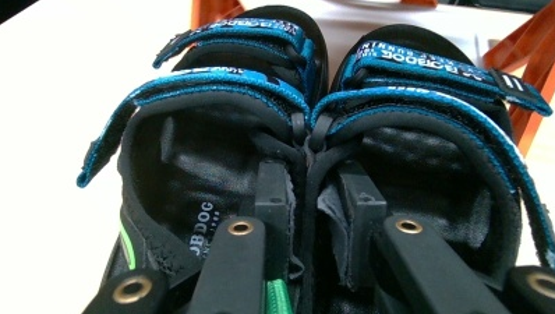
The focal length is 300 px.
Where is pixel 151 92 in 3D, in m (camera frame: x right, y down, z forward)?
(-0.042, -0.021, 0.102)

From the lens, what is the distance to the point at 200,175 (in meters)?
0.118

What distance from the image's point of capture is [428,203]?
3.97 inches

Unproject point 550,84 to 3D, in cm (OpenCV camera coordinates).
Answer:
(15.9, -4.2, 17.3)

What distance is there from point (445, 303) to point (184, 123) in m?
0.100

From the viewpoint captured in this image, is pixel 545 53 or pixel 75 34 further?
pixel 75 34

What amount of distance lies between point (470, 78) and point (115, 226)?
0.215 meters

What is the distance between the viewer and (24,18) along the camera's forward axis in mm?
373

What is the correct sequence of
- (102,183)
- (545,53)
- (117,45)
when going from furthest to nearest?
1. (117,45)
2. (102,183)
3. (545,53)

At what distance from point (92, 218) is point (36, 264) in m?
0.039

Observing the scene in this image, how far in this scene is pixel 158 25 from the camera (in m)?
0.350

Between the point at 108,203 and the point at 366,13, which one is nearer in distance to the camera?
the point at 108,203

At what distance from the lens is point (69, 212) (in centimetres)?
21.2

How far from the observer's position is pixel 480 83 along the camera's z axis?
0.101 meters

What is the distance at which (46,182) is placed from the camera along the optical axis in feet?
0.747

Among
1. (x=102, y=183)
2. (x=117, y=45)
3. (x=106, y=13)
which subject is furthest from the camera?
(x=106, y=13)

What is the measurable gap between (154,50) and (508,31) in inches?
14.89

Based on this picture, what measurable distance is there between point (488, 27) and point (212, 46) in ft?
1.107

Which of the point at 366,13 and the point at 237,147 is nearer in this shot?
the point at 237,147

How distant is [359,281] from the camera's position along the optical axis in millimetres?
77

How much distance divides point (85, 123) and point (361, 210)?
26.7 cm

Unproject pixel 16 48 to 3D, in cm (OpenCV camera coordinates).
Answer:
(-28.7, -11.9, 33.5)

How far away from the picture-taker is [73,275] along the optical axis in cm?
18.6
